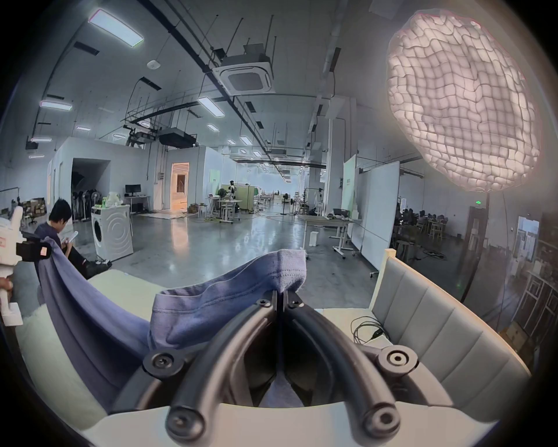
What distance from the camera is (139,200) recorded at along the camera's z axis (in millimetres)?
5617

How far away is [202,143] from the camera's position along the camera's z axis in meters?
6.720

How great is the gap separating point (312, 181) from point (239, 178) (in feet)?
10.541

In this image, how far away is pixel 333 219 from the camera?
305.1 centimetres

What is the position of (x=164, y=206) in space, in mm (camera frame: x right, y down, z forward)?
(-5369, -807, 6616)

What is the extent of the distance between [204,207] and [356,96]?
729.2 centimetres

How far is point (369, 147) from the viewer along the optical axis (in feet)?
17.895

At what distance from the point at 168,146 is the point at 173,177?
167.7 centimetres

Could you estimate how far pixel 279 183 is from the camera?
282.86 inches

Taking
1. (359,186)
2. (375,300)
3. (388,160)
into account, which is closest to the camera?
(375,300)

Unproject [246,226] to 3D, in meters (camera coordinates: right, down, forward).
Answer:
(-1.027, 0.076, 5.226)

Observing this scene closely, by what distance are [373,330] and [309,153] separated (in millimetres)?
7621

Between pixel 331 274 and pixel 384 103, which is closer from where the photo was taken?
pixel 331 274

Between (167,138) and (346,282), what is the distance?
7663 millimetres

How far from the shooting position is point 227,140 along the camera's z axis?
714.6 centimetres

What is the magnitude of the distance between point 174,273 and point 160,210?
20.411ft

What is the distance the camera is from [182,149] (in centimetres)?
629.9

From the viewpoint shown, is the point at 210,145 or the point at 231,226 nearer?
the point at 231,226

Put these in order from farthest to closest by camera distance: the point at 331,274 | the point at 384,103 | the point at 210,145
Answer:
the point at 210,145, the point at 384,103, the point at 331,274

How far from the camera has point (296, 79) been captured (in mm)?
3954

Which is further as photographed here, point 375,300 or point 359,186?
point 359,186

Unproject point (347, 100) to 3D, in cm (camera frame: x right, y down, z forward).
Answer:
(261.0, -469.3, 480.5)

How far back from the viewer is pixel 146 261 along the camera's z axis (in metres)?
2.041
